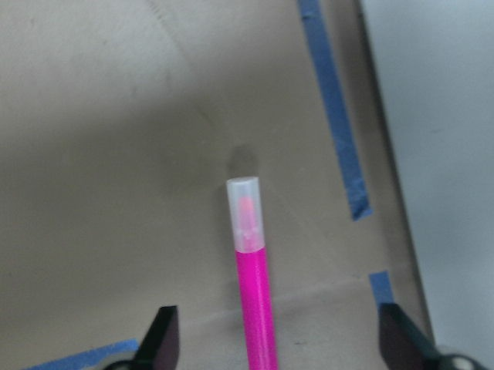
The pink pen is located 1 in from the end effector's fingertips.
